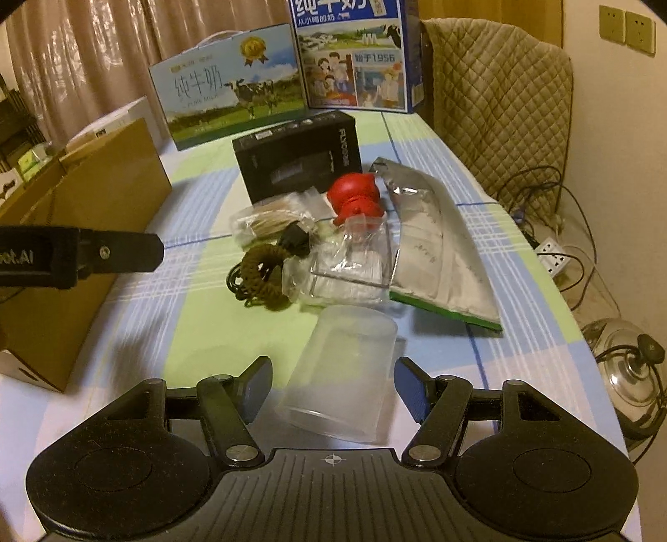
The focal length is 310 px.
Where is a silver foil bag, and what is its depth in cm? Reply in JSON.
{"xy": [434, 246], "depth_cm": 19.0}
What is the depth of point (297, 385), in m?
0.18
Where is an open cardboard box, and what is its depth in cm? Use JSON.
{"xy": [111, 191], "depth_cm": 27.7}
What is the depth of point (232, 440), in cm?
6.1
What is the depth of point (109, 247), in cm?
11.5
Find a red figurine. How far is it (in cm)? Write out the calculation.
Pixel: (357, 198)
Edge pixels: (330, 203), (379, 191)
Size in the image = sqrt((379 - 330)**2 + (203 - 191)**2) = 50 px
Real size ~ 4.6 cm
Depth = focal length * real size / size in the image = 310 * 4.6 / 50 = 28.5 cm
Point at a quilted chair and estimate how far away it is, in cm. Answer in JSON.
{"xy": [500, 104], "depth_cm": 53.8}
